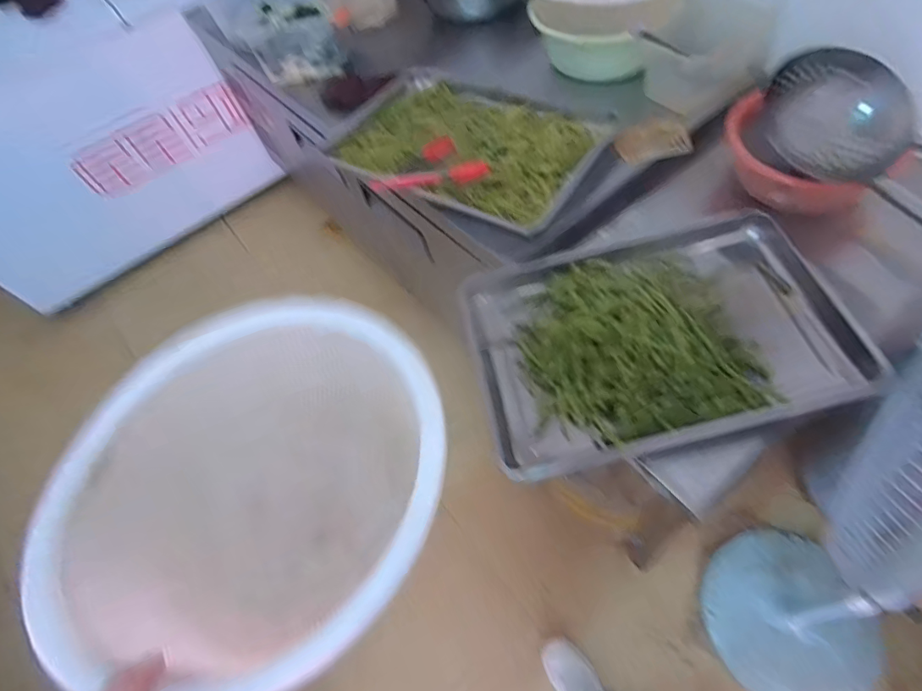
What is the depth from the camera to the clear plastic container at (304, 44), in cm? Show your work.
Opposite edges: (250, 47), (340, 47)
Physical size across the line of sight ≈ 21.7 cm
Size in the image = 340 - 250 = 90 px
Focal length ≈ 510 px
Distance from the camera = focal length × physical size / size in the image = 510 × 21.7 / 90 = 123.0 cm
